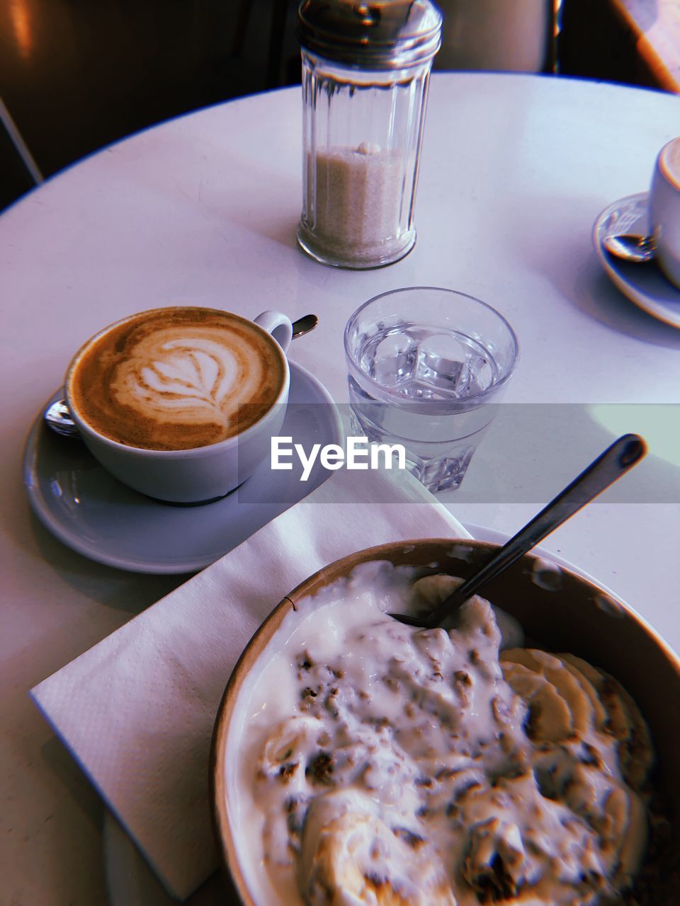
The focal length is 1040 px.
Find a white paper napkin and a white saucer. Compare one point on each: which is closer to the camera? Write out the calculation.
White paper napkin: at (195, 662), depth ≈ 40.0 cm
White saucer: at (157, 522), depth ≈ 46.3 cm
Depths: 40.0 < 46.3
Closer to the camera: white paper napkin
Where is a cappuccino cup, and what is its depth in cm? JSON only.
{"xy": [181, 398], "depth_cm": 47.3}
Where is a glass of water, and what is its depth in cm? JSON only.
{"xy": [428, 375], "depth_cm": 55.1}
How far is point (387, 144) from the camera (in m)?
0.617
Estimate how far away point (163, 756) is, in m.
0.376
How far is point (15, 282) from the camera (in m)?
0.584
